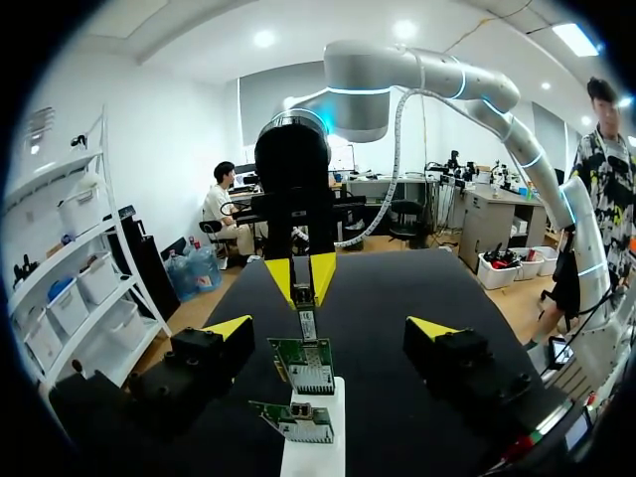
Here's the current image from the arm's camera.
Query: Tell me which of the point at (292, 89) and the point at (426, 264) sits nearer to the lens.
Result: It looks like the point at (426, 264) is nearer.
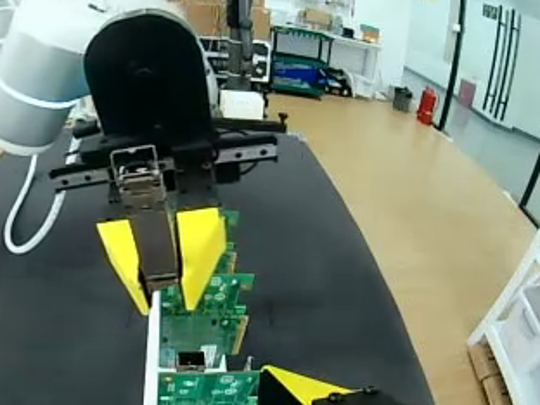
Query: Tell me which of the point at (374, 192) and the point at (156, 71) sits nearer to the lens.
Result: It looks like the point at (156, 71) is nearer.
